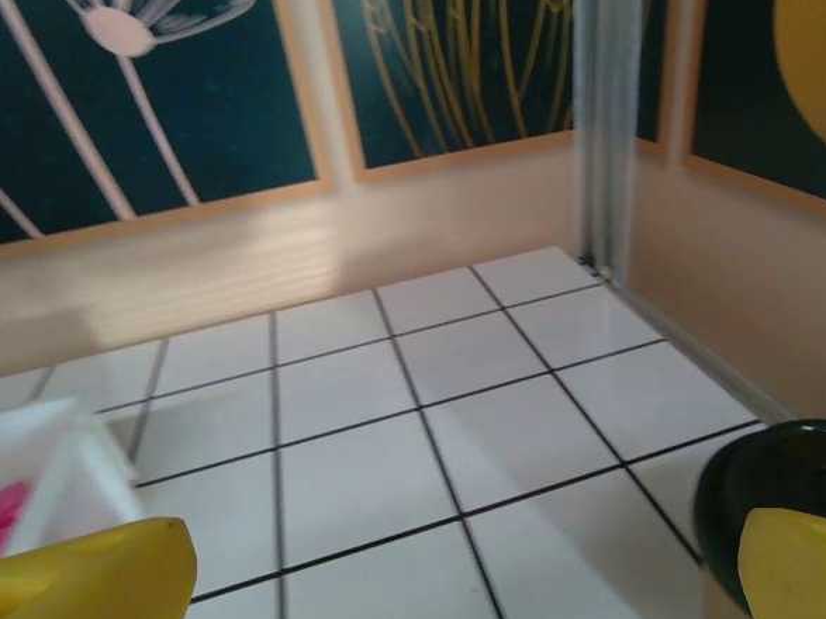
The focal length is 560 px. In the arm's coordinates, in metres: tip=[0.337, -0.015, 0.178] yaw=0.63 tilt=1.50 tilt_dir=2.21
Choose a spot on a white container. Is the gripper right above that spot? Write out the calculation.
White container: pixel (58, 449)
Spot straight below the gripper: below the picture
Error right in the picture ≈ -0.213 m
Error up in the picture ≈ 0.147 m
Picture right, in the arm's axes = (cos(yaw), sin(yaw)) = (cos(0.63), sin(0.63)) = (0.808, 0.589)
Picture up, in the arm's axes = (-sin(yaw), cos(yaw)) = (-0.589, 0.808)
Move = error right × picture right + error up × picture up = -0.213 × (0.808, 0.589) + 0.147 × (-0.589, 0.808) = (-0.259, -0.007) m
Target = tip + move = (0.337, -0.015) + (-0.259, -0.007) = (0.078, -0.022) m
Distance to move = √((-0.259)² + (-0.007)²) = 0.259 m
Lined up (within 0.02 m)? 0.259 ≥ 0.02, so no
